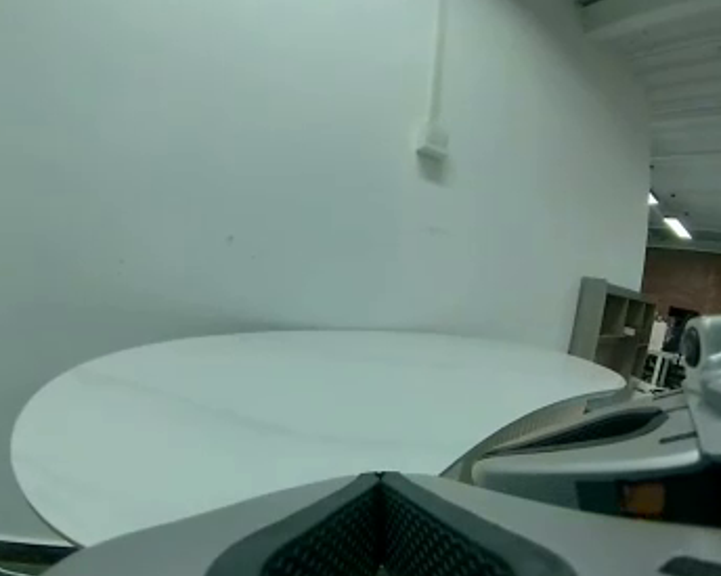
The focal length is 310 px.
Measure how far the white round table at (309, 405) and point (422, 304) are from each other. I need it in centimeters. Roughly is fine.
65 cm

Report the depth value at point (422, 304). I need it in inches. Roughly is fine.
38 in

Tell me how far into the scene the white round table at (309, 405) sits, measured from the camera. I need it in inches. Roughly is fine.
15 in

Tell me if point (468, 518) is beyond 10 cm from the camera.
nope

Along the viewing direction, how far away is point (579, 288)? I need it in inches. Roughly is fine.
54 in

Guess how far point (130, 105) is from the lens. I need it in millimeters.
600 mm

